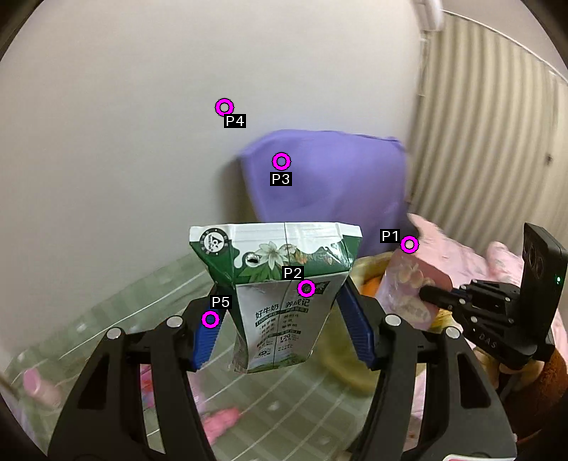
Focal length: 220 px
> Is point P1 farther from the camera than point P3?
Yep
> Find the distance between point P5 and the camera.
About 3.3 inches
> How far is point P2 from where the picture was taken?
About 3.7 inches
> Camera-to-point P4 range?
About 12.0 inches
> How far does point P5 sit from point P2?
About 1.8 inches
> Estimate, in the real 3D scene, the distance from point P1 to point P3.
About 37.4 inches
